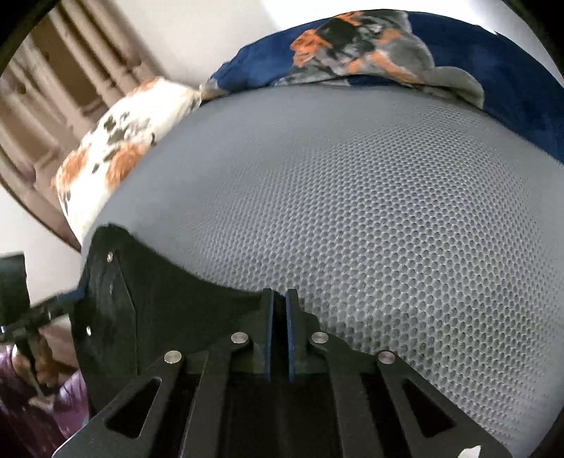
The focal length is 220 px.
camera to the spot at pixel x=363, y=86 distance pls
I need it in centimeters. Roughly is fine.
20 cm
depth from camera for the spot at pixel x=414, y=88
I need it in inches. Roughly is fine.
6 in
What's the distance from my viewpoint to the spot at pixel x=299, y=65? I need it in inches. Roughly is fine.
9 in
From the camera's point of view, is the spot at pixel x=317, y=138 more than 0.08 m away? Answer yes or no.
yes
